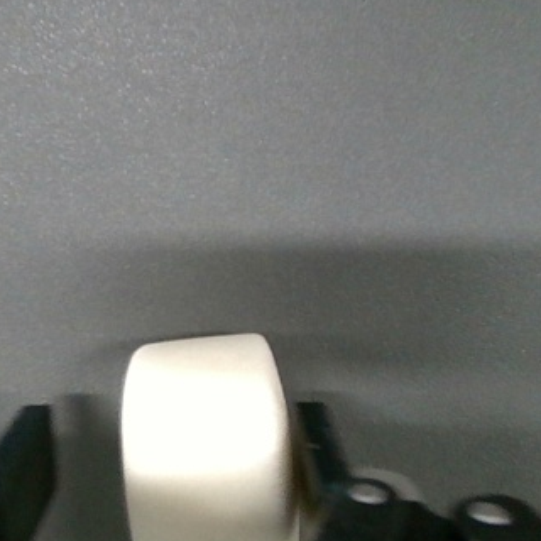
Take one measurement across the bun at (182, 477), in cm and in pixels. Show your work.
Actual size ≈ 3.5 cm
Edges: (124, 483), (292, 466)
Apparent size = sqrt((292 - 124)^2 + (483 - 466)^2) = 169 px
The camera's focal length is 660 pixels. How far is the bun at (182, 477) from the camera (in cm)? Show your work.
Distance = focal length * actual size / apparent size = 660 * 3.5 / 169 = 13.7 cm
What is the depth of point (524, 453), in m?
0.163
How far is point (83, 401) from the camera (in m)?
0.166
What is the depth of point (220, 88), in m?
0.161
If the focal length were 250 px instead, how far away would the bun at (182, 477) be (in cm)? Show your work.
Distance = focal length * actual size / apparent size = 250 * 3.5 / 169 = 5.2 cm
